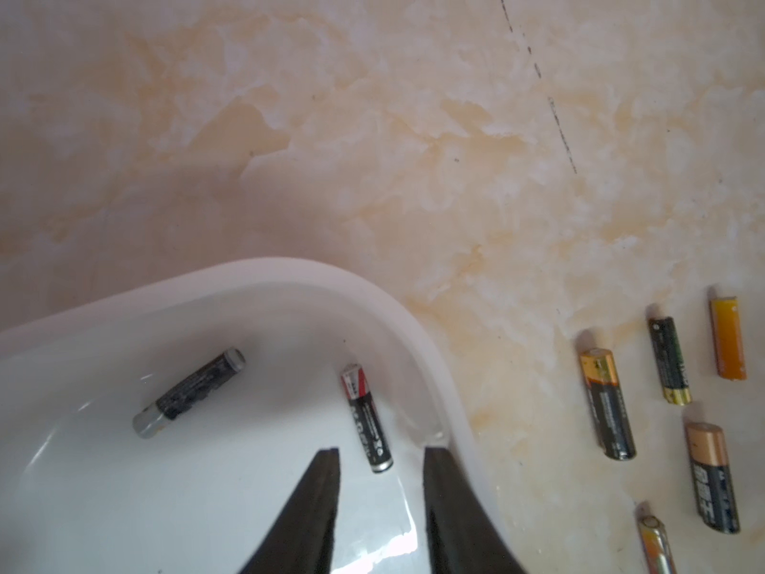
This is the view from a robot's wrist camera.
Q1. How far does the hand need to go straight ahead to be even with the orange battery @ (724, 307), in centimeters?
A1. 9.5 cm

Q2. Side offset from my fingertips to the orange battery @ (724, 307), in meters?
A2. right 0.198 m

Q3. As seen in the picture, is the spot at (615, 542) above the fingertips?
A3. no

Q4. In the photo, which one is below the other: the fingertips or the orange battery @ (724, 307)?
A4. the fingertips

